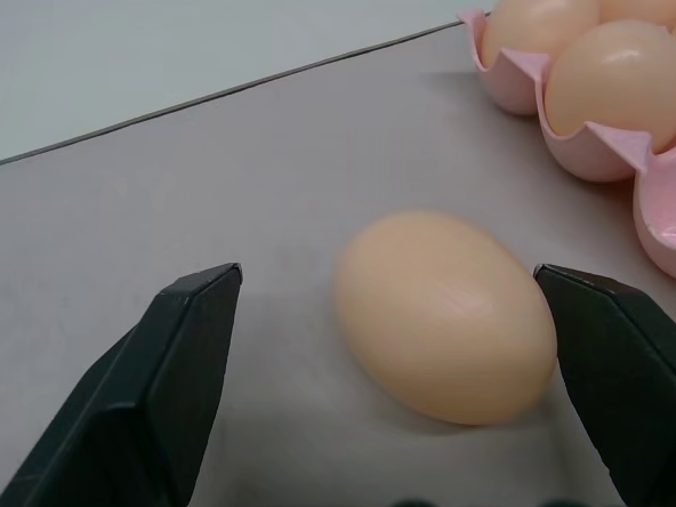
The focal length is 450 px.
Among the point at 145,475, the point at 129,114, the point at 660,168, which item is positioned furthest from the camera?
the point at 129,114

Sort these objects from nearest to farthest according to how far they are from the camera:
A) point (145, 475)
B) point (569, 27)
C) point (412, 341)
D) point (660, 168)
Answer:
point (145, 475) < point (412, 341) < point (660, 168) < point (569, 27)

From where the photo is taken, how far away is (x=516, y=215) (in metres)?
0.14

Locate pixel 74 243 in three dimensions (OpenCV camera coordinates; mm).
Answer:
(-75, -3, 127)

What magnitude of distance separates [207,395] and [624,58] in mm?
134

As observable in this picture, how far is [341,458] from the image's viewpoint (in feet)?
0.30

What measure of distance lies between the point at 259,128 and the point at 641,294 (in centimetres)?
13.1

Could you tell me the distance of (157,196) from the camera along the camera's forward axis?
14.0 cm

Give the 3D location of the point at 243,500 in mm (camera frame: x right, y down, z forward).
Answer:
(-18, 48, 85)

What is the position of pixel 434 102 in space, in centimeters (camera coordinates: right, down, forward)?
(3.9, -6.1, 17.9)

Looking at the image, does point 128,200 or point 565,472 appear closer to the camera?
point 565,472

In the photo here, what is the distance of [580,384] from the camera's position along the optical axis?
8.2cm

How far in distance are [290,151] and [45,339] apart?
0.302ft

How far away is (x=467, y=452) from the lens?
0.297 feet

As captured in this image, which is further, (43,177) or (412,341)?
(43,177)

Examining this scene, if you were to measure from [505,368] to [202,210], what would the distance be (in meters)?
0.10

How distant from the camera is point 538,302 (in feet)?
0.28

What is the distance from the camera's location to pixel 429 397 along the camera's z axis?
0.09 m

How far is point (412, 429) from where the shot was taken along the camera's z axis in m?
0.09

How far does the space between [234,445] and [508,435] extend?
0.187 feet

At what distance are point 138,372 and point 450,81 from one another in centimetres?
17.4

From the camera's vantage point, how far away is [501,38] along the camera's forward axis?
0.514ft

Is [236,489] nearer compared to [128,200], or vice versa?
[236,489]
